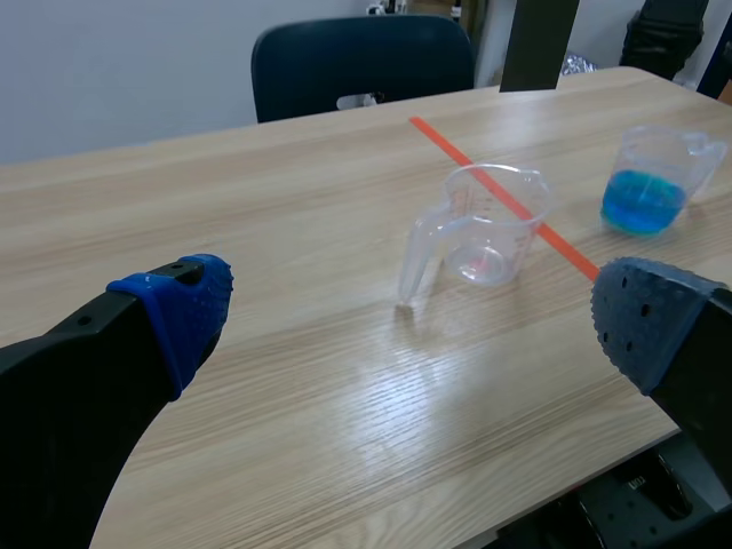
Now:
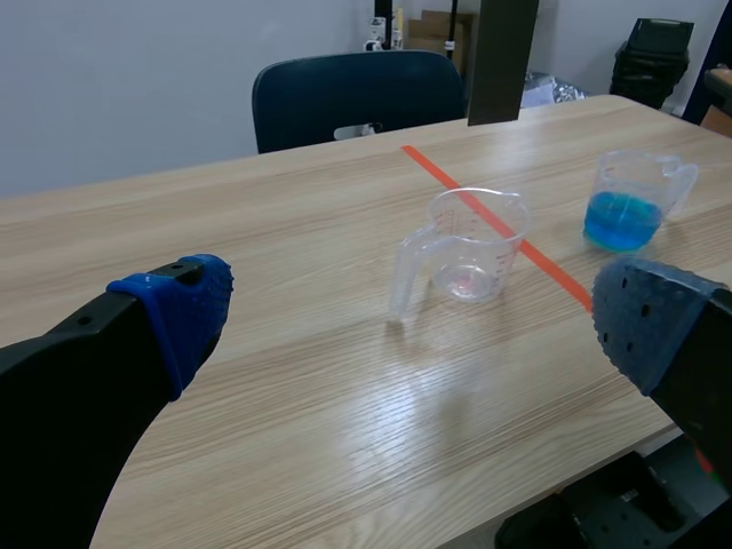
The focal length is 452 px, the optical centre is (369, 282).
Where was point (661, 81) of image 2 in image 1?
[672, 54]
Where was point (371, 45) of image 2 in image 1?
[374, 9]
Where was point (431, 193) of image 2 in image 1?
[441, 168]
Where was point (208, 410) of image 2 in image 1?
[209, 398]
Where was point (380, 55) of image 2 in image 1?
[387, 20]
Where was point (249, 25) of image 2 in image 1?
out of view
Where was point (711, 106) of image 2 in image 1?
[729, 80]
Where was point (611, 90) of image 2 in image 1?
[622, 63]
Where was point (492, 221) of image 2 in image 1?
[509, 200]
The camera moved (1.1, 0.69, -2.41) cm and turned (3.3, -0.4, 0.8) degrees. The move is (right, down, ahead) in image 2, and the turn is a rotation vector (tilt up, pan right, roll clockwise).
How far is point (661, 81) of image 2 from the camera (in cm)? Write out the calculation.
Same point in image 1: (672, 54)
Lens distortion: small
Without the rotation = (672, 54) rotated by (-3.3, 0.4, -0.8) degrees = (665, 81)
Shift in x = 665 − 661 = 4 px, too small to triangulate
Depth ≈ 219.8 cm
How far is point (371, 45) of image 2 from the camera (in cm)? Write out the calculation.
Same point in image 1: (374, 9)
Lens distortion: small
Without the rotation = (374, 9) rotated by (-3.3, 0.4, -0.8) degrees = (373, 43)
Shift in x = 373 − 371 = 2 px, too small to triangulate
Depth ≈ 197.8 cm
